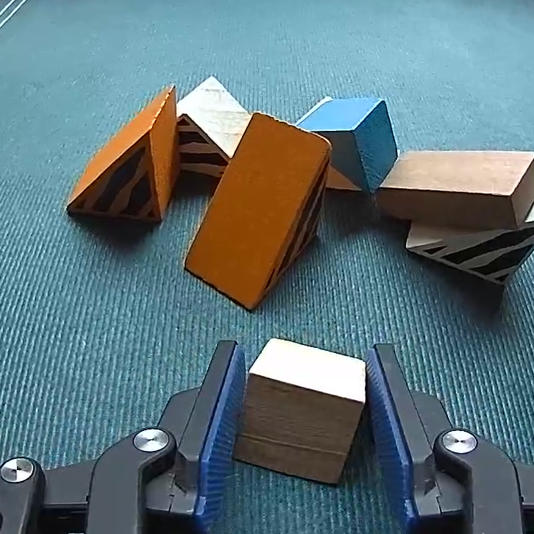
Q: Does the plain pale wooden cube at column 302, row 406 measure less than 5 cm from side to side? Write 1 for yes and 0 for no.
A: 1
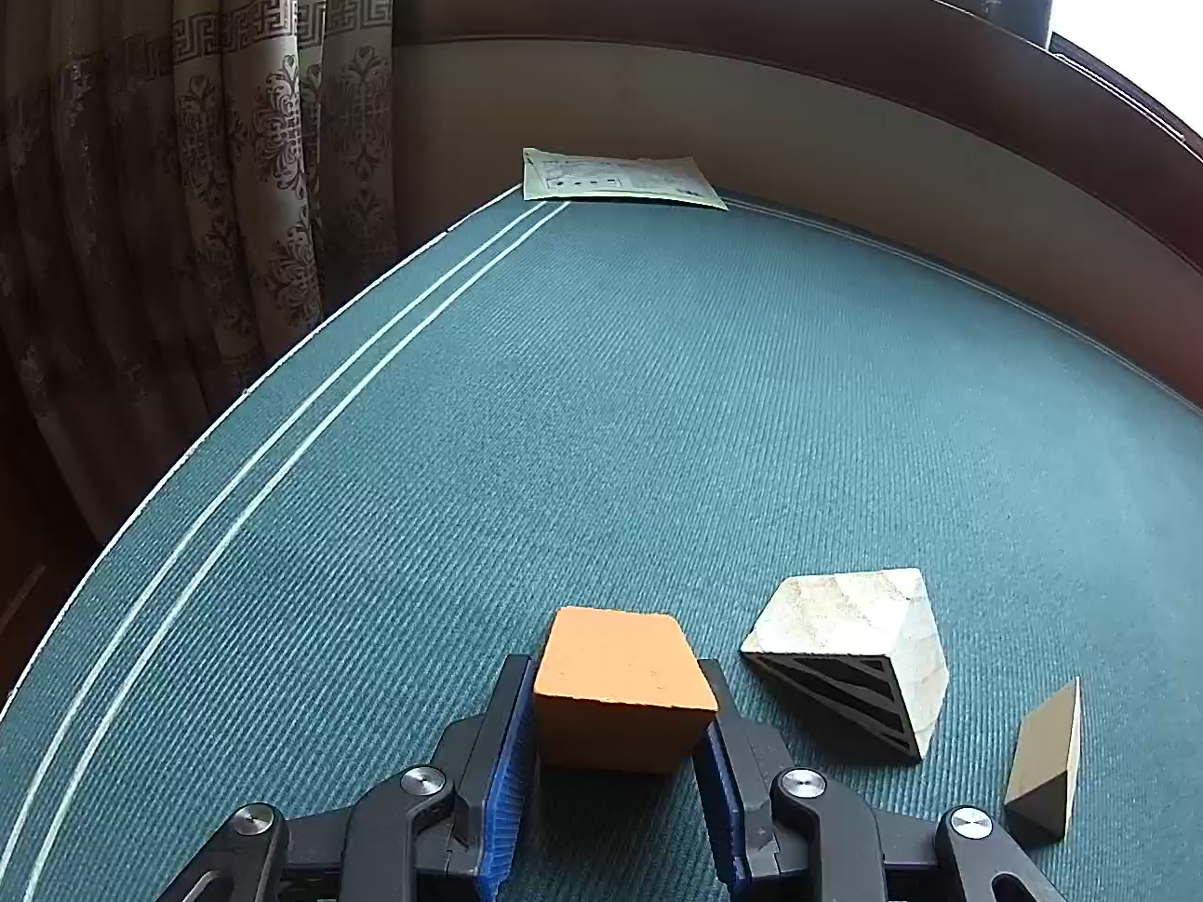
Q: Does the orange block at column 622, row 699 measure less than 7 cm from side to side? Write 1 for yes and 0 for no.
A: 1
